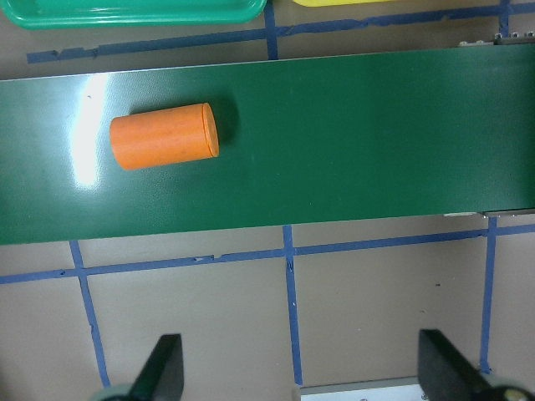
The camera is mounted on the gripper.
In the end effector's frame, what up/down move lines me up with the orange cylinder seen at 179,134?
up 3.7in
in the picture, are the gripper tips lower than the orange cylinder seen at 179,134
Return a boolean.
true
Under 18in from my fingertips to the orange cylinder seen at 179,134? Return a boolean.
true
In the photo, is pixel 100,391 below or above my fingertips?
below
